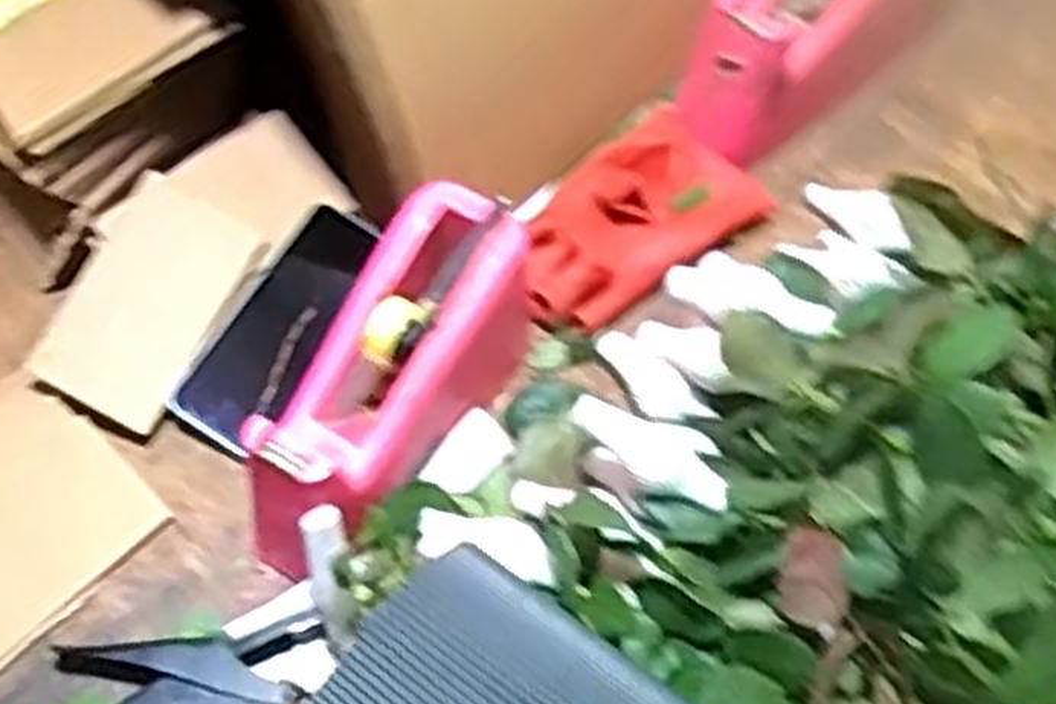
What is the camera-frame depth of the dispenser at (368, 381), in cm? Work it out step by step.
Opposite edges: (511, 212), (263, 564)
True size across the view ≈ 22.7 cm
Size in the image = √((511 − 263)² + (564 − 212)²) = 431 px
Focal length ≈ 1150 px
Depth = focal length × true size / size in the image = 1150 × 22.7 / 431 = 60.6 cm
